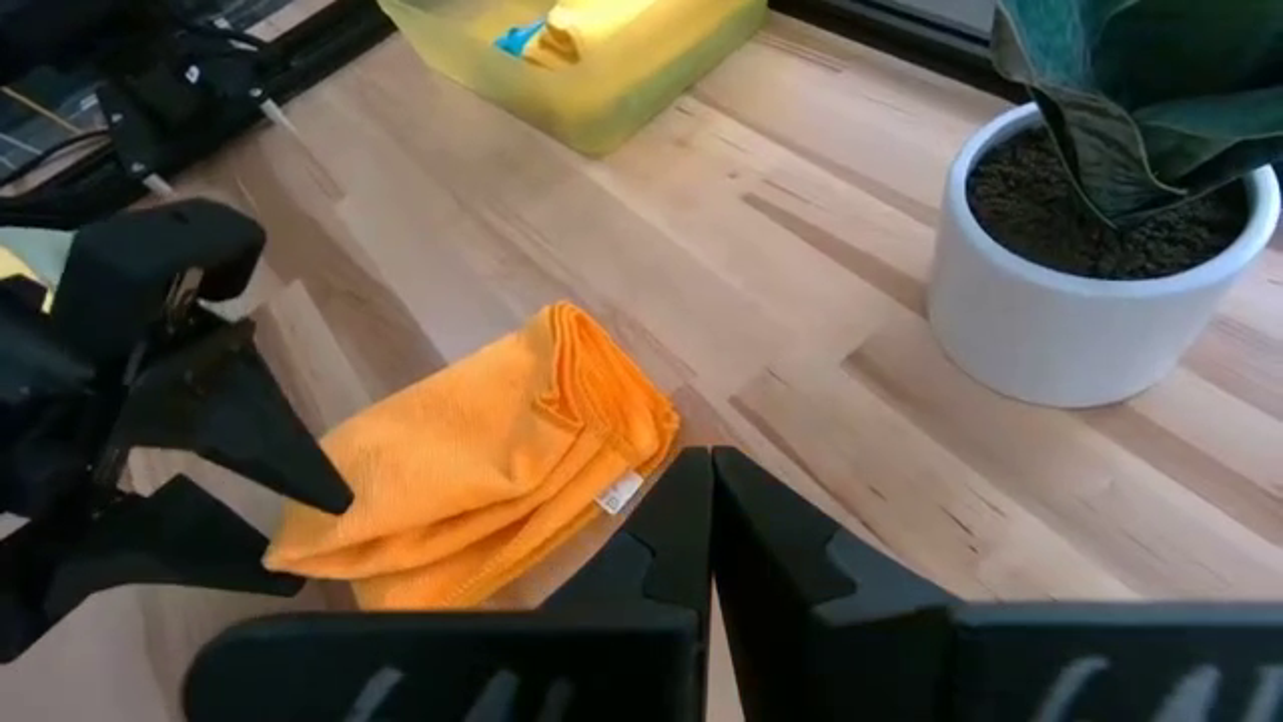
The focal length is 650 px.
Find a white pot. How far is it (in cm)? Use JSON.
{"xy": [1067, 339], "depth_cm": 22.1}
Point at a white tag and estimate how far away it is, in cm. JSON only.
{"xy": [612, 500], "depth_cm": 27.9}
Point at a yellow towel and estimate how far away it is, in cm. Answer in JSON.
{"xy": [550, 51], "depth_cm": 42.1}
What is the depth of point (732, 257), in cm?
34.0
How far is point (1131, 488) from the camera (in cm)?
23.6
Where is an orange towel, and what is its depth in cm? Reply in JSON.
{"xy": [478, 460], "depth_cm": 27.1}
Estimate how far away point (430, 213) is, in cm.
42.2
